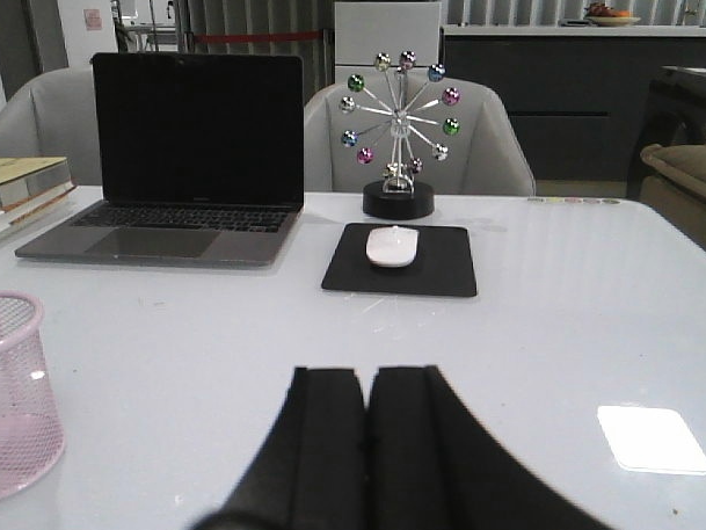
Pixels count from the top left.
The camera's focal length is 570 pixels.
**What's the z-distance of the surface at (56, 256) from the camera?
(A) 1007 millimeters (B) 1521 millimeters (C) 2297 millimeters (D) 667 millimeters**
(D)

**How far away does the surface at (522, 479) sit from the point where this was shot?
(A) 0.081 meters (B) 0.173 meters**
(A)

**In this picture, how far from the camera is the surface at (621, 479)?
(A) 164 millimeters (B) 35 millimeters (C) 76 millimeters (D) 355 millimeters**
(D)

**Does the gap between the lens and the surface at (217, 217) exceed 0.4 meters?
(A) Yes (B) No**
(A)

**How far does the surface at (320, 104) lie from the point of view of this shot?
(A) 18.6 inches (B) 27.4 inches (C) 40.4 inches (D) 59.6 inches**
(C)

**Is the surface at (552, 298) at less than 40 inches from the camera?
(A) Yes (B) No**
(A)

